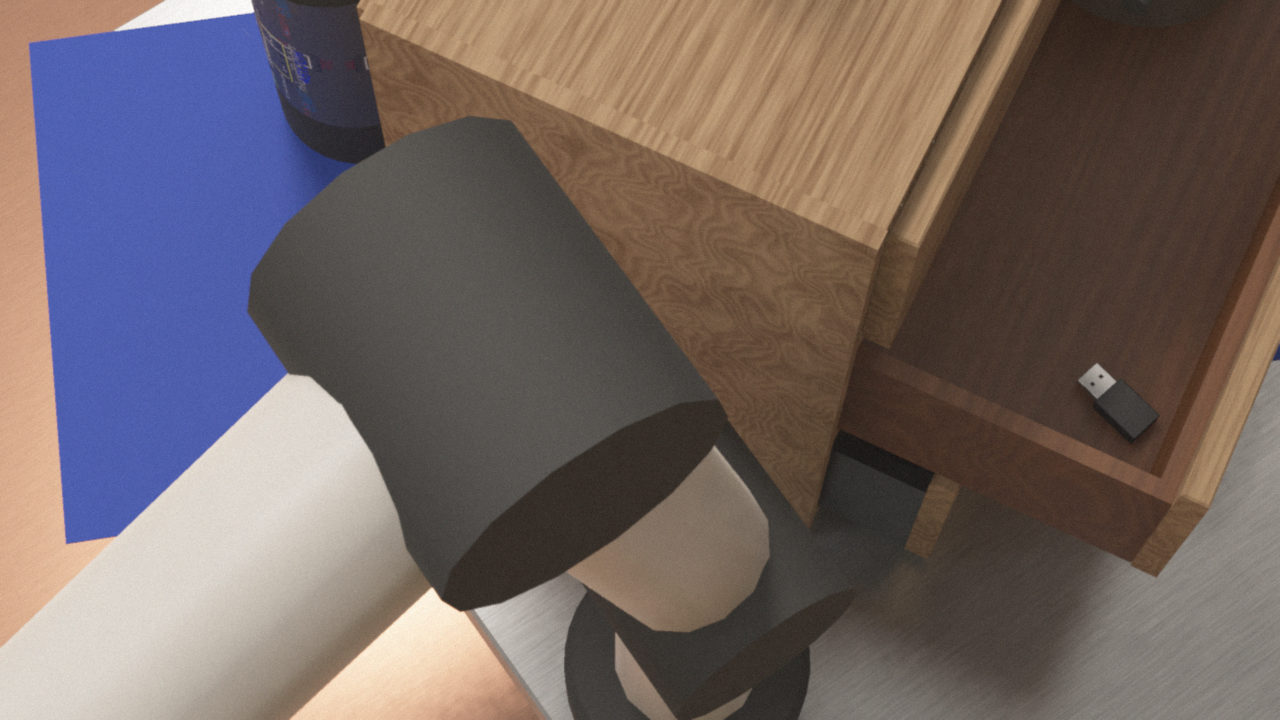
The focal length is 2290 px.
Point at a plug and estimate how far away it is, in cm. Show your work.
Position in the image: (1118, 403)
Endpoints: (1086, 372), (1144, 430)
Apparent size = sqrt((1144 - 1086)^2 + (430 - 372)^2) = 82 px
Actual size: about 3.5 cm
Depth = focal length * actual size / apparent size = 2290 * 3.5 / 82 = 97.7 cm
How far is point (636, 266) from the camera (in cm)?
89.9
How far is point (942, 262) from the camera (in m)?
1.017
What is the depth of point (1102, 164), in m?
1.035
